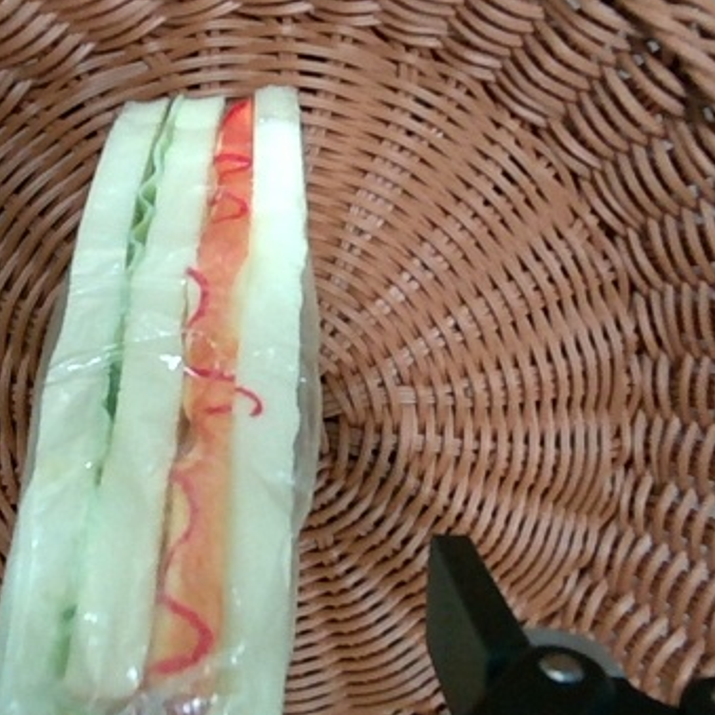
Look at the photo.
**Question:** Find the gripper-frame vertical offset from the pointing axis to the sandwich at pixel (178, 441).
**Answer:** up 27 millimetres

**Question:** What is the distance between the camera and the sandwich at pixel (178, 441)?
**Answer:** roughly 145 millimetres

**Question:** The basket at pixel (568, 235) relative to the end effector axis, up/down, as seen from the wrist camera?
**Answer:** up 55 millimetres

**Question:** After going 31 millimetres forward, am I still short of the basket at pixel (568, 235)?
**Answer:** yep

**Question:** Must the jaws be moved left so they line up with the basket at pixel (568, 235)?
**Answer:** nope

